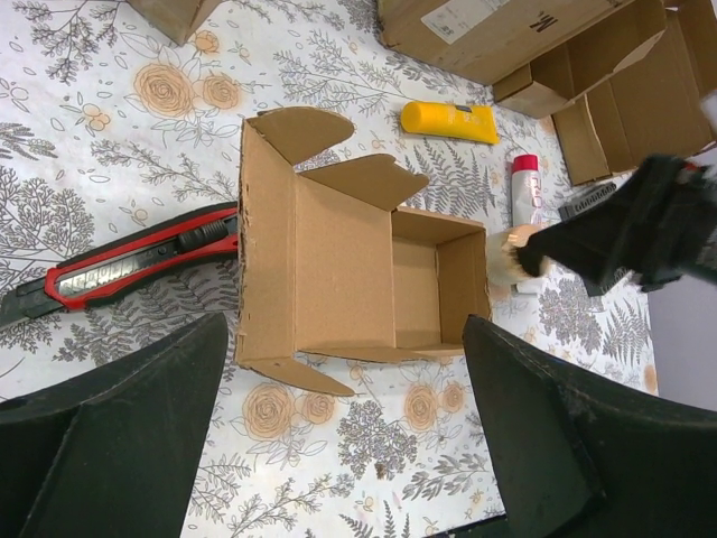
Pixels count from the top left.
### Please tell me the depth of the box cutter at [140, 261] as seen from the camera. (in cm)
I'd say 26.7 cm.

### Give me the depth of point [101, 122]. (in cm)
Maybe 27.9 cm.

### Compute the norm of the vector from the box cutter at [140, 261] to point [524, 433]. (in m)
approx 0.241 m

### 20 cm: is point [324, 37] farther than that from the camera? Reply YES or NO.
YES

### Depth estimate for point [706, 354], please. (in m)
I'd estimate 0.654 m.

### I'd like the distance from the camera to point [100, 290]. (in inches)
The camera is 9.8 in from point [100, 290].

